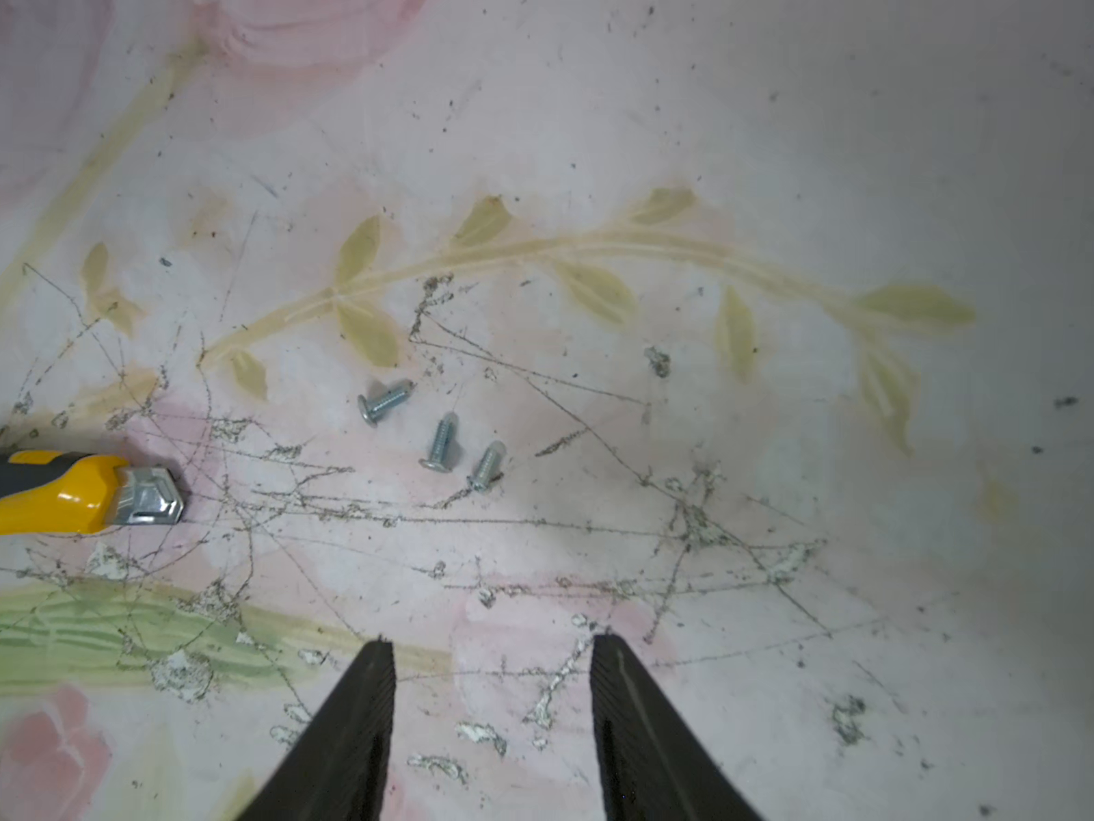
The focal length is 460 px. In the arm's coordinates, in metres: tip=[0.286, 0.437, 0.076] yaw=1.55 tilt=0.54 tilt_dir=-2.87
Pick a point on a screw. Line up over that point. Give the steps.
Screw: pixel (442, 440)
Where the gripper would land: (519, 575)
Error right in the image ≈ -0.026 m
Error up in the image ≈ 0.041 m
Image right, in the arm's axes = (cos(yaw), sin(yaw)) = (cos(1.55), sin(1.55)) = (0.021, 1.000)
Image up, in the arm's axes = (-sin(yaw), cos(yaw)) = (-1.000, 0.021)
Move = error right * image right + error up * image up = -0.026 * (0.021, 1.000) + 0.041 * (-1.000, 0.021) = (-0.042, -0.025) m
New position = tip + move = (0.286, 0.437) + (-0.042, -0.025) = (0.244, 0.412) m
Length of the move = sqrt((-0.042)^2 + (-0.025)^2) = 0.049 m
Lined up before moving (within 0.02 m)? 0.049 >= 0.02, so no
